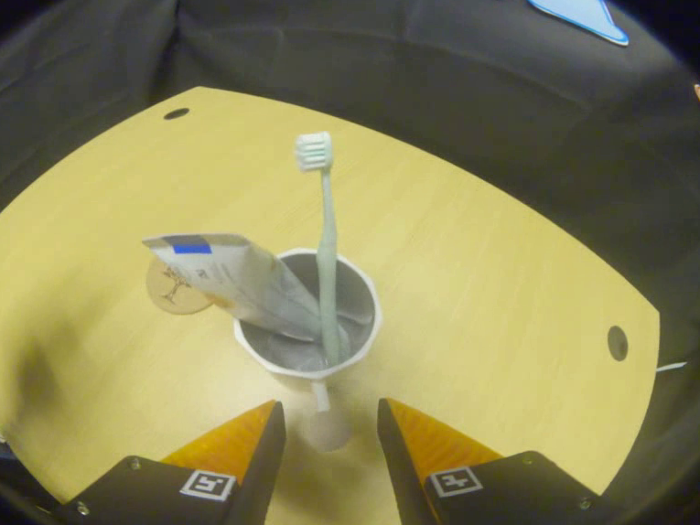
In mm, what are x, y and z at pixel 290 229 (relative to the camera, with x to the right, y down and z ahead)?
(-57, -37, 277)

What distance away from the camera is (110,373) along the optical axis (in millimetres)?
162

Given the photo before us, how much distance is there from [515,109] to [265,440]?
20.56 inches

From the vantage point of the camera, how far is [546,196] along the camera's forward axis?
41.3 cm

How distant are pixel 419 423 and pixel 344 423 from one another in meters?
0.090

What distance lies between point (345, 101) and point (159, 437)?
647 millimetres

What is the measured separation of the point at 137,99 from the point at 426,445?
105.4 centimetres

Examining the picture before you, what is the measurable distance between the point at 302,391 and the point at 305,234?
0.522ft

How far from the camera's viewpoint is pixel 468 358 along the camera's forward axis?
23.1 cm

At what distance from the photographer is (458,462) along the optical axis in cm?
7.6

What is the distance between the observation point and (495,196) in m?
0.387

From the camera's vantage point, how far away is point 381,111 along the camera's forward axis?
489 millimetres

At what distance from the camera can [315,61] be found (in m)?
0.471

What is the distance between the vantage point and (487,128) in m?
0.399

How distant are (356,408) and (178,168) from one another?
14.38 inches

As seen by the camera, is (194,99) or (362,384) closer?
(362,384)

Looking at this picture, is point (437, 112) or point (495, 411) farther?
point (437, 112)

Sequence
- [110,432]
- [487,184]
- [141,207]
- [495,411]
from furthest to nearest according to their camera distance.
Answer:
[487,184] → [141,207] → [495,411] → [110,432]

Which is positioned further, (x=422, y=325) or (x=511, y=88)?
(x=511, y=88)

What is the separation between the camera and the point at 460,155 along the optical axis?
0.464m

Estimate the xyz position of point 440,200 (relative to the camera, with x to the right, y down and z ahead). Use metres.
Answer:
(0.114, -0.088, 0.350)

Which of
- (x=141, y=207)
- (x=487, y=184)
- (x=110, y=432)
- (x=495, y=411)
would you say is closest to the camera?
(x=110, y=432)

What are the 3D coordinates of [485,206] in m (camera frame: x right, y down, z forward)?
(0.185, -0.088, 0.365)
